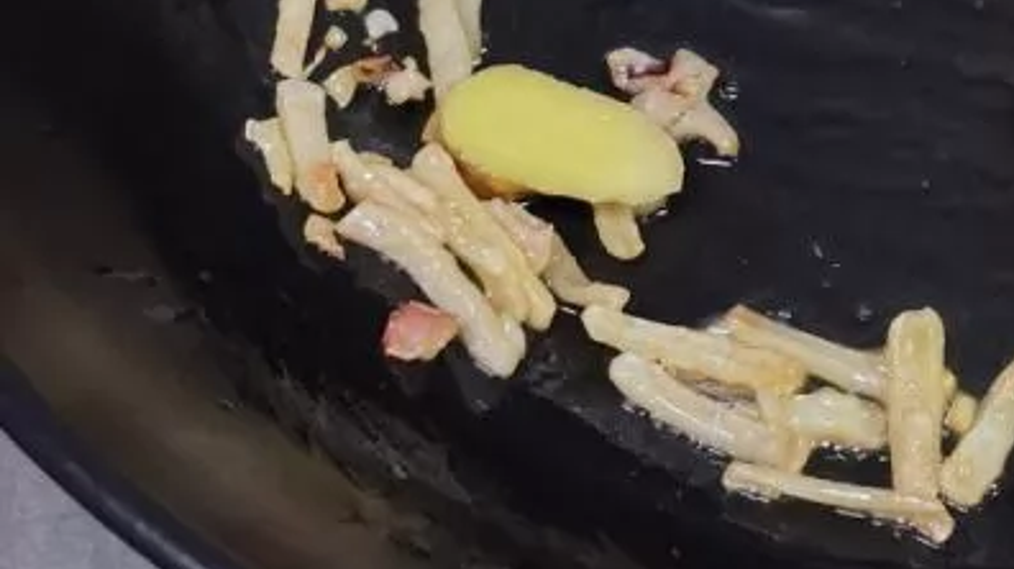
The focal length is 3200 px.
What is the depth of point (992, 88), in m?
0.66
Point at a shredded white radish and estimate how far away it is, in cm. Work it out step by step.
Position in the image: (843, 501)
Endpoints: (725, 472), (953, 524)
Apparent size = √((953 − 725)² + (524 − 472)²) = 234 px
Physical size ≈ 4.3 cm
Distance = focal length × physical size / apparent size = 3200 × 4.3 / 234 = 58.8 cm
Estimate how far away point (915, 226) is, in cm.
63.8
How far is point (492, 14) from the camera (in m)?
0.66
